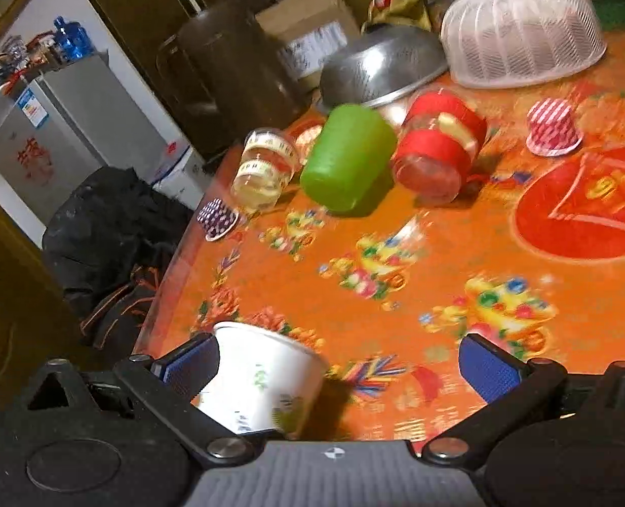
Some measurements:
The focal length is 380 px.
depth order the spot at pixel 385,91 vs the spot at pixel 351,206 - farther: The spot at pixel 385,91
further back: the spot at pixel 37,99 or the spot at pixel 259,146: The spot at pixel 37,99
camera depth of the spot at pixel 600,75: 11.1 inches
the spot at pixel 345,204 distance to camera: 12.5 inches
the spot at pixel 32,134 range from camera: 44.2 inches
3D dist the spot at pixel 600,75 to the spot at pixel 385,91: 11.2 inches
